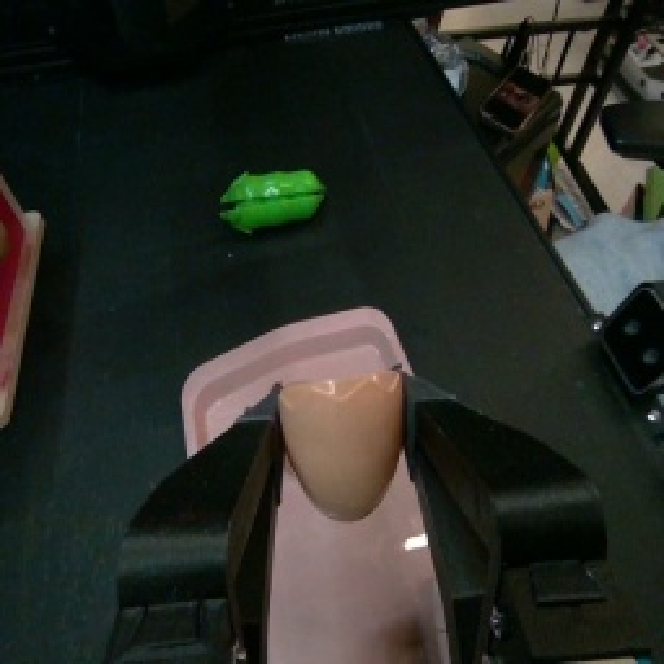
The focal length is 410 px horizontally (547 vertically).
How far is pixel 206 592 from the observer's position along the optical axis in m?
0.069

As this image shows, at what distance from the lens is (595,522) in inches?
2.86

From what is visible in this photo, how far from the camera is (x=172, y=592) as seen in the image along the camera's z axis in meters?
0.069

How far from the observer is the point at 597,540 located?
73mm

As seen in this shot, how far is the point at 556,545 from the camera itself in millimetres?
72

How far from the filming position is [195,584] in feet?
0.227

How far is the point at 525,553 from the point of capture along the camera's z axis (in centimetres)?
7.2

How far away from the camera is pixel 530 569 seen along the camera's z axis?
0.072 meters

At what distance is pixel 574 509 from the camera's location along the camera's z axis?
0.240 feet
